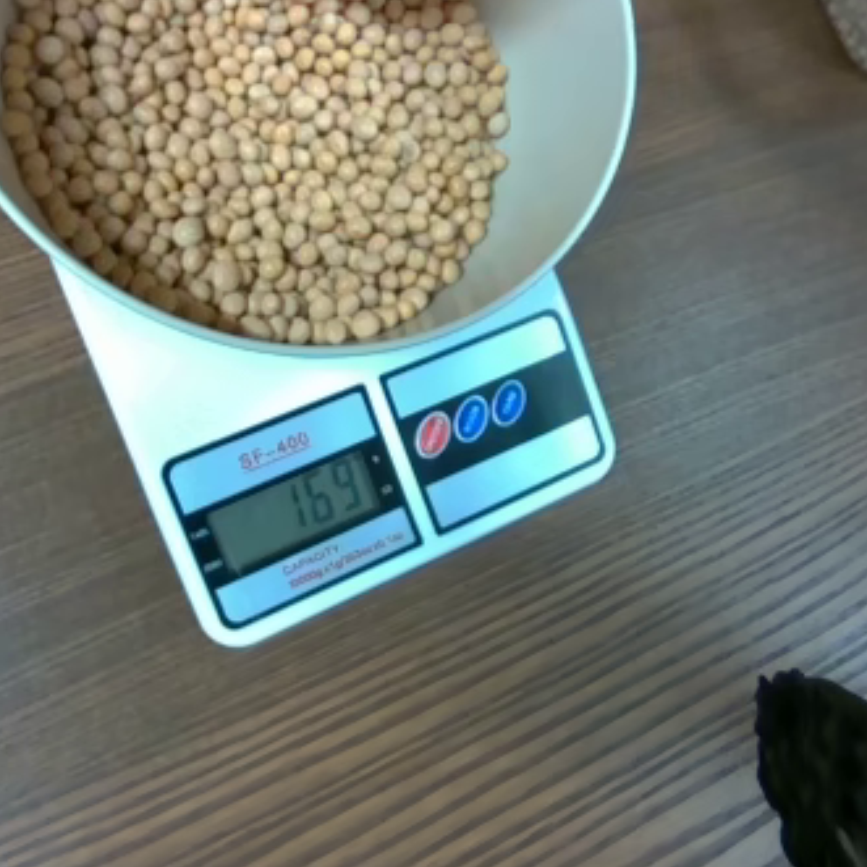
What is the remaining forward travel for the fingers to reach the scale at (x=522, y=475)? Measure in meters. 0.177 meters
How far does the scale at (x=522, y=475) sit to either side of the jaws? Measure in meters. right by 0.046 meters
Side offset from my fingertips to the bowl at (x=588, y=121)? Measure in meters. right by 0.053 meters
Compute the depth of the bowl at (x=588, y=121) in camera coordinates. Measure in meters. 0.222 meters
